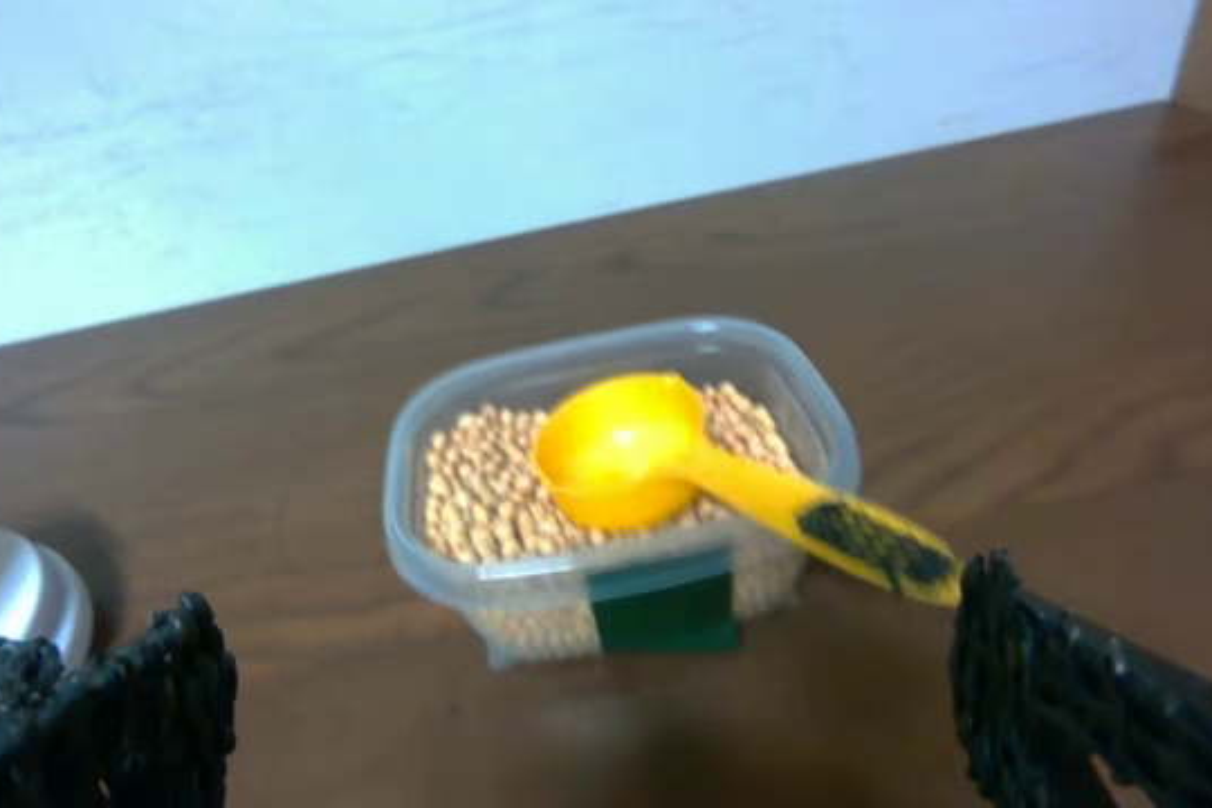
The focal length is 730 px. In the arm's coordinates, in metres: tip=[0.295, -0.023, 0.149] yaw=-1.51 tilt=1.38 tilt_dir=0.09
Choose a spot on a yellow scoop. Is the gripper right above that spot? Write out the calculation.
Yellow scoop: at (629, 458)
Going straight down, the gripper lands: below the picture
Offset right in the picture ≈ 0.006 m
Offset up in the picture ≈ 0.144 m
Picture right, in the arm's axes = (cos(yaw), sin(yaw)) = (cos(-1.51), sin(-1.51)) = (0.061, -0.998)
Picture up, in the arm's axes = (-sin(yaw), cos(yaw)) = (0.998, 0.061)
Move = offset right * picture right + offset up * picture up = 0.006 * (0.061, -0.998) + 0.144 * (0.998, 0.061) = (0.144, 0.003) m
Target = tip + move = (0.295, -0.023) + (0.144, 0.003) = (0.439, -0.020) m
Distance to move = sqrt(0.144^2 + 0.003^2) = 0.144 m
Lined up (within 0.02 m)? 0.144 >= 0.02, so no
